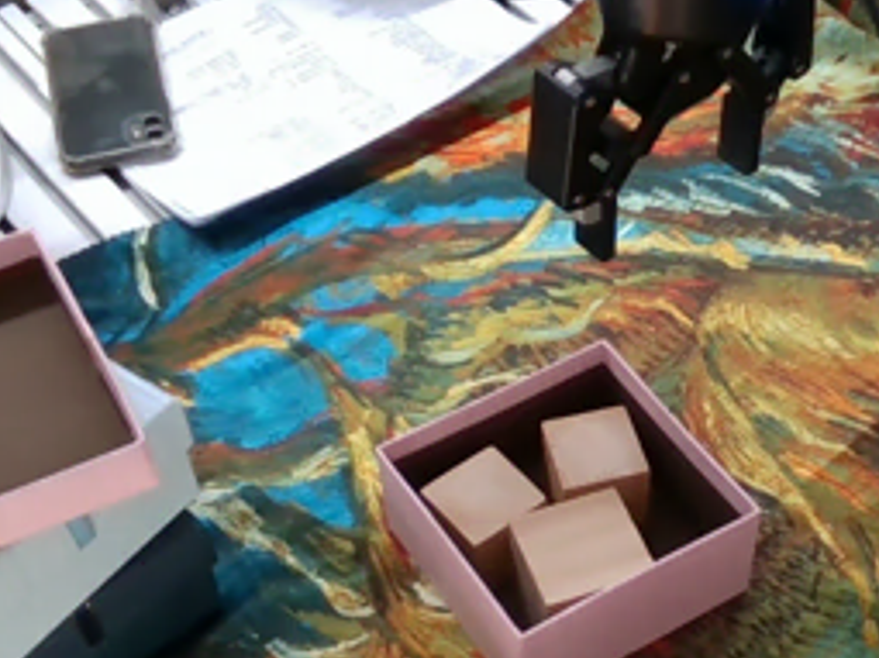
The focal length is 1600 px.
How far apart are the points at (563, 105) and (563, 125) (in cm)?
0.9
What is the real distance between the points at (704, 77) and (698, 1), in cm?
6.8
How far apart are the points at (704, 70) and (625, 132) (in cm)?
4.6
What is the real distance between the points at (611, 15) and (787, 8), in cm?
9.7
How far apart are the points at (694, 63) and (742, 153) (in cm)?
8.6
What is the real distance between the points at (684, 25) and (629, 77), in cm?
3.5
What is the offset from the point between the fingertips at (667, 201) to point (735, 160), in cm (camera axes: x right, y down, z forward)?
3.3, -2.3, 1.5
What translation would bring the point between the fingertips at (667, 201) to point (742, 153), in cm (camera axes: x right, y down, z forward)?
3.6, -2.5, 0.9
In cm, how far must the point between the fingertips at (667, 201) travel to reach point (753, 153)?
4.7
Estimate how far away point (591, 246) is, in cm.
71.3
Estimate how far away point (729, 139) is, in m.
0.76
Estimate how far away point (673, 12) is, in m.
0.62
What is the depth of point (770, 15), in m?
0.71
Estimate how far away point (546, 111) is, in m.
0.65
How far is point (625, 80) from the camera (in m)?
0.65
